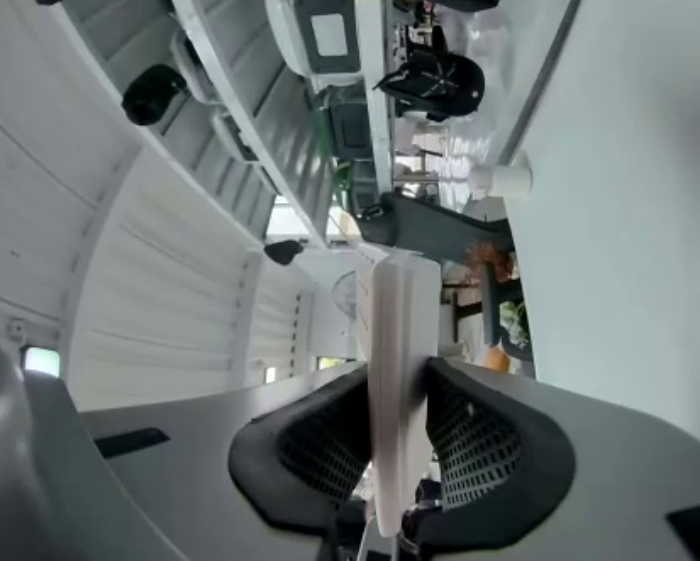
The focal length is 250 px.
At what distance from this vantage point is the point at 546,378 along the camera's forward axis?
15.61 inches

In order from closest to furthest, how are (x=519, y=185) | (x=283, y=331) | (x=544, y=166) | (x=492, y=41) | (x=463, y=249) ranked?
(x=544, y=166) → (x=519, y=185) → (x=492, y=41) → (x=463, y=249) → (x=283, y=331)

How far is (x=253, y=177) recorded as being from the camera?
1.526 metres

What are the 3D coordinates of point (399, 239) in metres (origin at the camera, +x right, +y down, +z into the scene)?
(0.228, -0.189, 1.176)

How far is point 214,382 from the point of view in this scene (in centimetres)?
262.4

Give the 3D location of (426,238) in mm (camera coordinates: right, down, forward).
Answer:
(317, -175, 1027)

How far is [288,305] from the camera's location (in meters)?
4.460

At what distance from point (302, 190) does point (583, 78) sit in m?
1.160

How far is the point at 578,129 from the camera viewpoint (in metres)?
0.249

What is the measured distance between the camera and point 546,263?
39.2cm

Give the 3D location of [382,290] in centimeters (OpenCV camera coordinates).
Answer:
(1.1, 0.4, 8.9)

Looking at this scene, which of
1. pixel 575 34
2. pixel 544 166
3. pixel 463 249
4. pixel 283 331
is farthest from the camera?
pixel 283 331

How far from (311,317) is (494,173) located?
441.0 centimetres

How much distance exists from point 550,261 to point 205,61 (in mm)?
926

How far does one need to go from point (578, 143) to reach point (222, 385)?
3.338m

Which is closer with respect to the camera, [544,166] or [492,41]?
[544,166]

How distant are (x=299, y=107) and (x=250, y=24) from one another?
0.511m

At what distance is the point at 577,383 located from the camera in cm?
30.4

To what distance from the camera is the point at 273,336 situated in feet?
12.991

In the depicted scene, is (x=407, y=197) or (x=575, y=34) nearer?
(x=575, y=34)

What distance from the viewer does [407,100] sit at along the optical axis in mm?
512

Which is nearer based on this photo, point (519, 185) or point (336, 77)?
point (519, 185)

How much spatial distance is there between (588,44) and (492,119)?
0.483 meters
